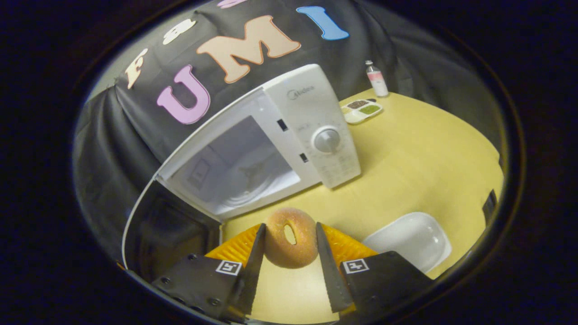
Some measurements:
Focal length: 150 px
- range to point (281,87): 15.6 centimeters
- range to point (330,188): 28.3 centimeters
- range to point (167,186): 25.4 centimeters
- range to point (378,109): 38.9 centimeters
